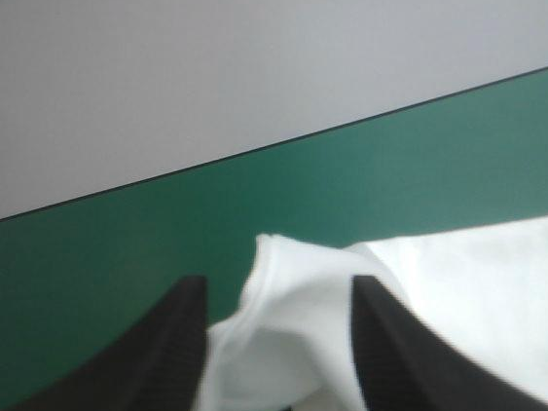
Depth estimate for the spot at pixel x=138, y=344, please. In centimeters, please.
About 8.5 cm.
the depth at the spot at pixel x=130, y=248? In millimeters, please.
It's roughly 303 mm from the lens.
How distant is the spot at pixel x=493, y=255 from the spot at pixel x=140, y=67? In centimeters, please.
28.3 cm
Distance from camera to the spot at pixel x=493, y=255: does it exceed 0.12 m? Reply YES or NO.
YES
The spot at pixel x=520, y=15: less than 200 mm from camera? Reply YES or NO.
NO
